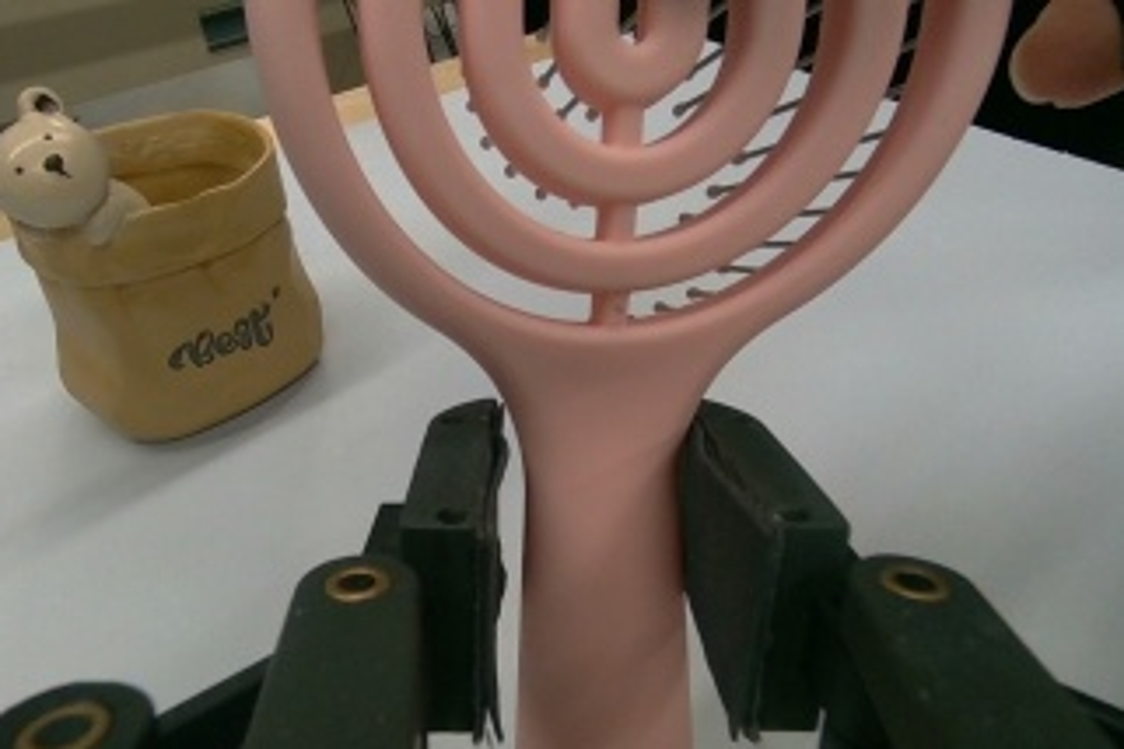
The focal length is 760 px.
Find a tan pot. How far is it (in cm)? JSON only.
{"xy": [183, 309], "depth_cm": 21.6}
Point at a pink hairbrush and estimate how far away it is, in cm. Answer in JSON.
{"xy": [604, 376], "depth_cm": 8.0}
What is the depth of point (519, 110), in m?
0.074
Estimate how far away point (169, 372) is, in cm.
22.3
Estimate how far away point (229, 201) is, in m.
0.210
